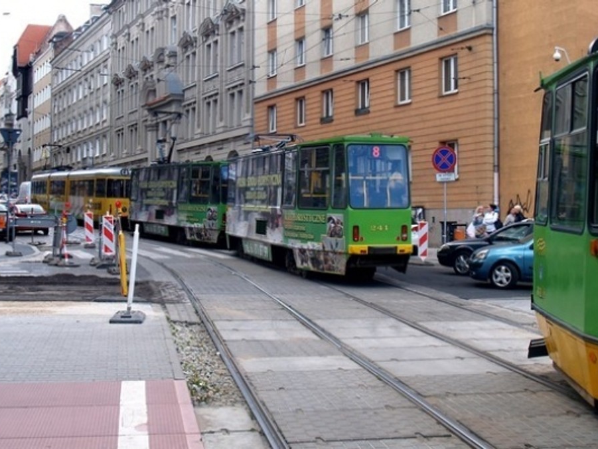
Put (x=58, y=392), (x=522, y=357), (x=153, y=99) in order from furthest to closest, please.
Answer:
(x=153, y=99) > (x=522, y=357) > (x=58, y=392)

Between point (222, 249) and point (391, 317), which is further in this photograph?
point (222, 249)

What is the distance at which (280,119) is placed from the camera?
43.5 metres

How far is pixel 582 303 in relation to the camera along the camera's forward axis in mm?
6460

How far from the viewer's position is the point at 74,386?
7731 mm

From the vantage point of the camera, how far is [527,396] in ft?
26.3

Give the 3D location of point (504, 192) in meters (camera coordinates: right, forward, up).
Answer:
(6.71, 29.36, 1.05)

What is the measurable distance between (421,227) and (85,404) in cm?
1701

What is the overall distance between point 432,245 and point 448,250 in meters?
10.5

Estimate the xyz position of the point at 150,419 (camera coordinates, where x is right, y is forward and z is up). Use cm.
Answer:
(-112, 671, -147)

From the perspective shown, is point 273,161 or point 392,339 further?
point 273,161

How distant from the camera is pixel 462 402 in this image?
7.76 m

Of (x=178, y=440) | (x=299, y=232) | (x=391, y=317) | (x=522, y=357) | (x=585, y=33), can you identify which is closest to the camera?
(x=178, y=440)

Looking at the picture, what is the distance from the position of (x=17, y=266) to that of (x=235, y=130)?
28117mm

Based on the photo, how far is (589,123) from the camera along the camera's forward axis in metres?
6.46

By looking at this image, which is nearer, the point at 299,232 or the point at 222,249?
the point at 299,232

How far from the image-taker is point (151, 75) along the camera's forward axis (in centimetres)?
6291

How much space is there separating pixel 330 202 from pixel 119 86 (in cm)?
5589

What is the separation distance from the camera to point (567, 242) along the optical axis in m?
6.94

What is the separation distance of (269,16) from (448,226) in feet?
61.3

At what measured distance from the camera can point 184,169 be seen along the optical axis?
31962mm

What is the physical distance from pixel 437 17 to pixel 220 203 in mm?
10115

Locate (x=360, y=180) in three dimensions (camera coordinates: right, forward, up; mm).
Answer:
(1194, 17509, 864)
